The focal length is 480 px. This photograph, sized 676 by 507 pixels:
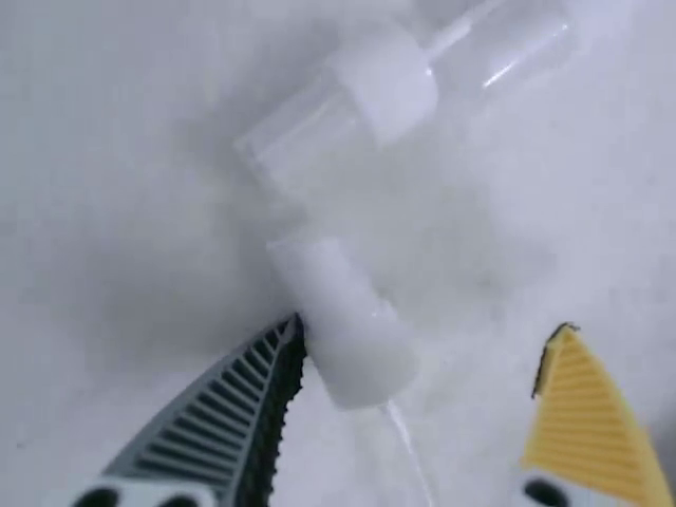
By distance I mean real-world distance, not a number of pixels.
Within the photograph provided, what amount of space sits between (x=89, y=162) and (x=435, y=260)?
3.66 inches

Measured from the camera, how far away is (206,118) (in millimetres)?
118

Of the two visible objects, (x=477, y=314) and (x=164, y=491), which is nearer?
(x=164, y=491)

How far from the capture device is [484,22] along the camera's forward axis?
125mm

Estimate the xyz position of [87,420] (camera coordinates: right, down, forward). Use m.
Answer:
(-0.065, 0.042, 0.122)

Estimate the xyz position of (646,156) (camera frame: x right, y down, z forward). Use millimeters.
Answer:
(94, -30, 147)

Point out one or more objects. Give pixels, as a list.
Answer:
- clear cap [386, 79]

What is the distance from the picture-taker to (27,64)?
10.8 centimetres

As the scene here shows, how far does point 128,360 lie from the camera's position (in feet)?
0.401

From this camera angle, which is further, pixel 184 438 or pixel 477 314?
pixel 477 314

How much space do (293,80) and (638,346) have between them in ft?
0.452

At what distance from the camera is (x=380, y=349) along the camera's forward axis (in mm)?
127

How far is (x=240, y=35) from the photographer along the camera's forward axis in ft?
0.385

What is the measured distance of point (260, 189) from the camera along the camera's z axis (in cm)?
12.3

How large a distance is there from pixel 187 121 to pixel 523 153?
0.093 metres

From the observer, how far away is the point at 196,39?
115mm

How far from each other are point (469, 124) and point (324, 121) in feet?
0.142
